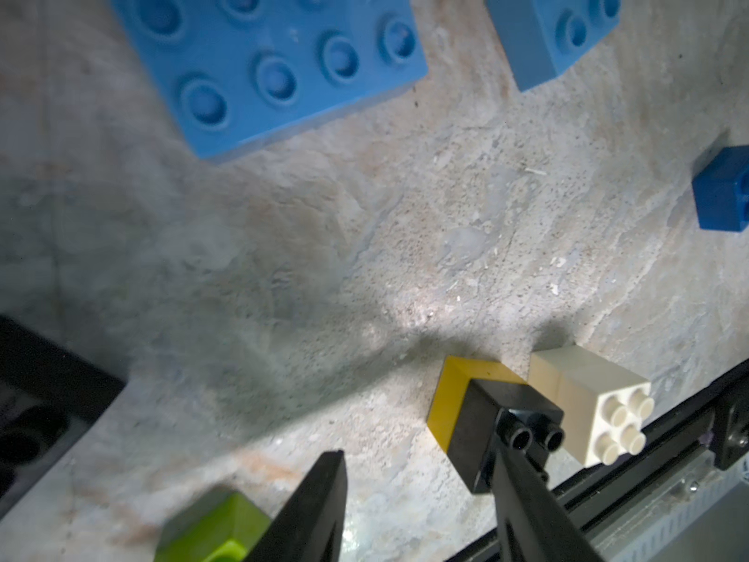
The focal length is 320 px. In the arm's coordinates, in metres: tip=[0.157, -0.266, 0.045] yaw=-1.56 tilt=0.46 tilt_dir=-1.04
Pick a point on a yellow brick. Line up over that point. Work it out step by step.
Yellow brick: at (449, 399)
Where the gripper would land: (383, 397)
Gap right in the image ≈ 0.024 m
Gap up in the image ≈ 0.000 m
Image right, in the arm's axes = (cos(yaw), sin(yaw)) = (cos(-1.56), sin(-1.56)) = (0.011, -1.000)
Image up, in the arm's axes = (-sin(yaw), cos(yaw)) = (1.000, 0.011)
Move = gap right · image right + gap up · image up = 0.024 · (0.011, -1.000) + 0.000 · (1.000, 0.011) = (0.000, -0.024) m
Target = tip + move = (0.157, -0.266) + (0.000, -0.024) = (0.157, -0.290) m
Distance to move = √(0.000² + (-0.024)²) = 0.024 m
Already lined up (within 0.02 m)? 0.024 ≥ 0.02, so no
